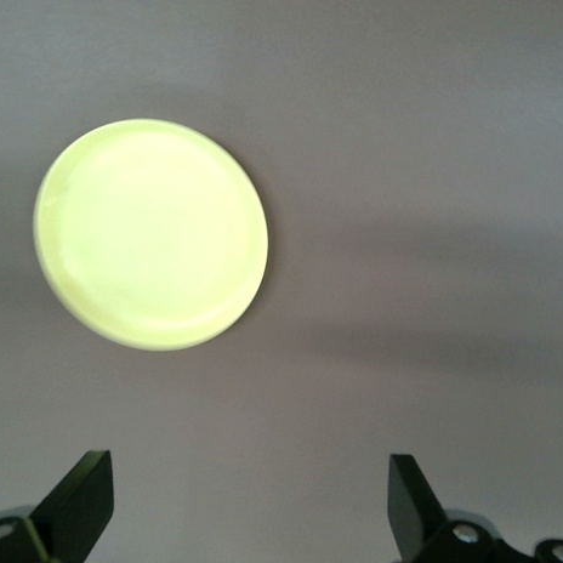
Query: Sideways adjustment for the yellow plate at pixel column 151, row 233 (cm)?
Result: Roughly 9.9 cm to the left for the yellow plate.
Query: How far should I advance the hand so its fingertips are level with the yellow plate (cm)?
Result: 23.5 cm forward.
